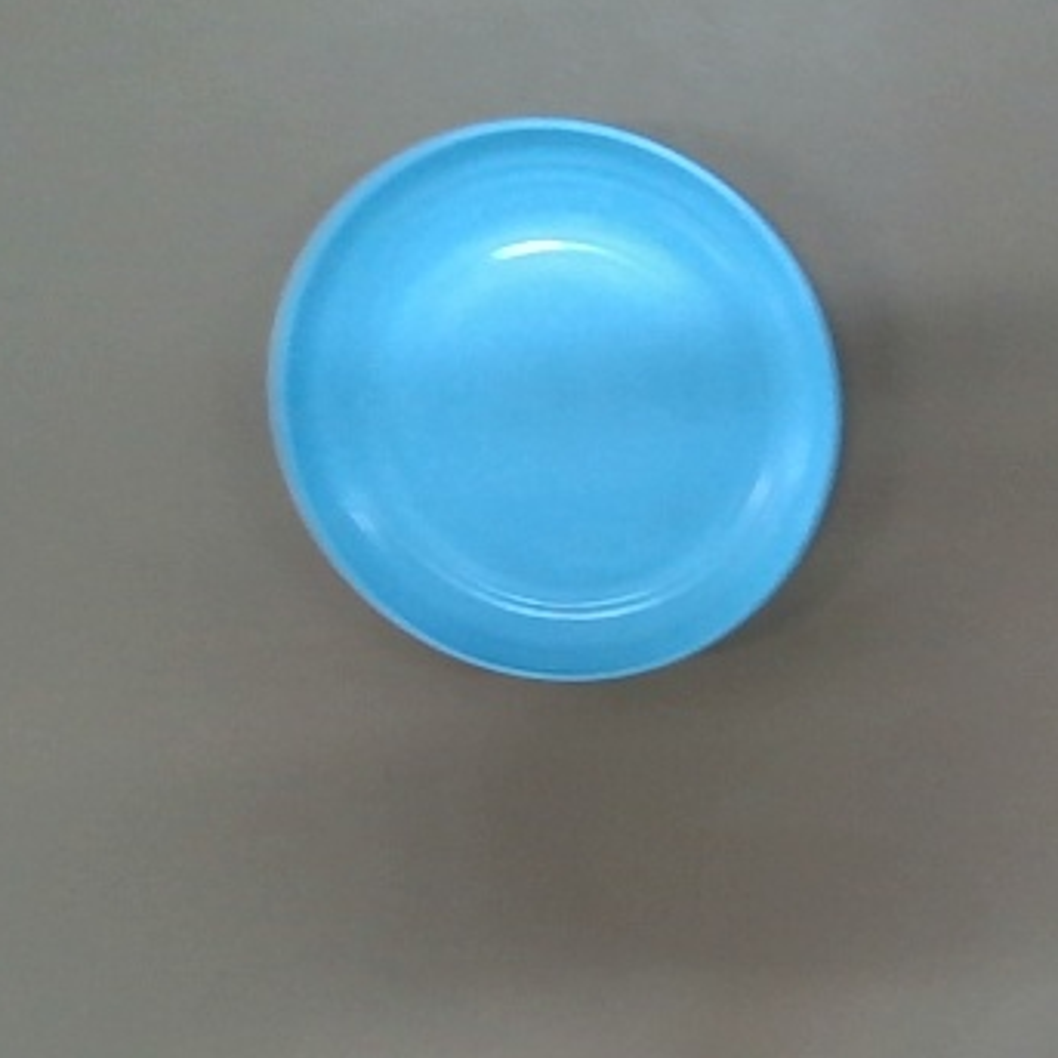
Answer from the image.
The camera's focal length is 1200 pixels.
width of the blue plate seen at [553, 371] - 0.197 meters.
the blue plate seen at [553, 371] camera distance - 0.434 meters.
